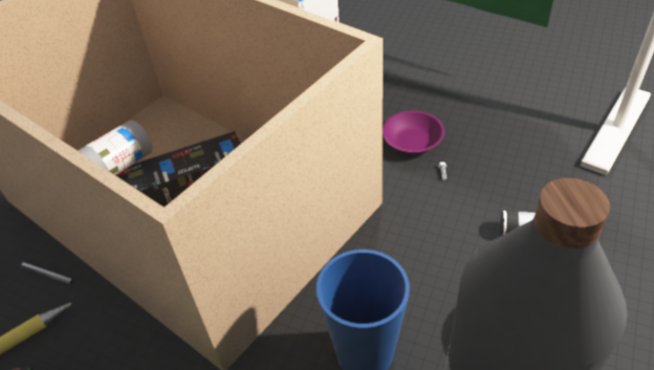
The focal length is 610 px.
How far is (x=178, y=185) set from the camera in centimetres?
70.0

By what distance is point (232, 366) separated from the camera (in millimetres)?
571

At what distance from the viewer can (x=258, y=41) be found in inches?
25.26

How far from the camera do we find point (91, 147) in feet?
2.20

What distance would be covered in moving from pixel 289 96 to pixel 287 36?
0.264ft

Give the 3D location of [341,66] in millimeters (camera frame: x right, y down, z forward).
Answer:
(12, -100, 517)

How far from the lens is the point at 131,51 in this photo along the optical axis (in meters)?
0.79

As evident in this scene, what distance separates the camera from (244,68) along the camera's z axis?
0.69m

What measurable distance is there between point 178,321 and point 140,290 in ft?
0.17

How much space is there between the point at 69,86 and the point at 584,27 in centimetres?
72.5

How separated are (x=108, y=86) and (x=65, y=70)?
6.7cm

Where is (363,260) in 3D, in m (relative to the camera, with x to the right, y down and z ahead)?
(0.031, 0.065, 0.520)

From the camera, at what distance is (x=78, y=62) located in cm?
73.0

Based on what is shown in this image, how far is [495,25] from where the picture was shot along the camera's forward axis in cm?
93.2

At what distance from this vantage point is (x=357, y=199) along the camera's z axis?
0.64m

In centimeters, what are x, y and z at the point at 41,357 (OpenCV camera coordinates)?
(-28.2, 17.1, 59.0)
